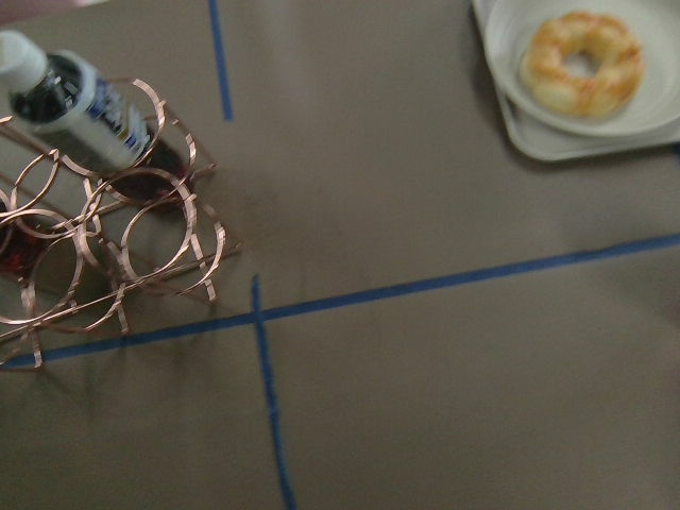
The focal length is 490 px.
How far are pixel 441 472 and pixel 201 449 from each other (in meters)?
0.202

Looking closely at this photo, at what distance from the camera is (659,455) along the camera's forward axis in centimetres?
38.0

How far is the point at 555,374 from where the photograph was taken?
0.404m

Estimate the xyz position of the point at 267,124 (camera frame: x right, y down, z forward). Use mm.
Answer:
(-73, -132, 493)

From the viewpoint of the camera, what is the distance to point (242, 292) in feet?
1.483

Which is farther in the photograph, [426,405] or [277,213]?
[277,213]

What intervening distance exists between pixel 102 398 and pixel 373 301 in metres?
0.259

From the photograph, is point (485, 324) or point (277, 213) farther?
point (277, 213)

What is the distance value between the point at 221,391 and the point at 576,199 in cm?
35.6

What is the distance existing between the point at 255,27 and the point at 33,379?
414 millimetres

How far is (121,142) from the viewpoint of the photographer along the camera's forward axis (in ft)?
1.150

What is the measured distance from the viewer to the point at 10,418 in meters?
0.447

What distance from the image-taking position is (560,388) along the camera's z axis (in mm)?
400

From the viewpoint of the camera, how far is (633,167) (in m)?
0.438

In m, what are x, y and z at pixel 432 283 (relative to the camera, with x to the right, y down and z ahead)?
(0.082, 0.023, 0.434)

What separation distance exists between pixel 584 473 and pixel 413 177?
282 millimetres

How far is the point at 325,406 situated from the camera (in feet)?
1.371

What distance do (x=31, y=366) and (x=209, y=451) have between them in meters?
0.191

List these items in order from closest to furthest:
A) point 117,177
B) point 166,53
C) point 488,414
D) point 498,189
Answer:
point 117,177
point 488,414
point 498,189
point 166,53

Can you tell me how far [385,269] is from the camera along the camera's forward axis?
44.1 centimetres

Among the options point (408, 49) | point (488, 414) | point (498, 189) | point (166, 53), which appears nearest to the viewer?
point (488, 414)

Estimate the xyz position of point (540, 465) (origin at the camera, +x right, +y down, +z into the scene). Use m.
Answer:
(0.158, 0.165, 0.388)

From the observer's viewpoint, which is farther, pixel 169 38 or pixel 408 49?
pixel 169 38
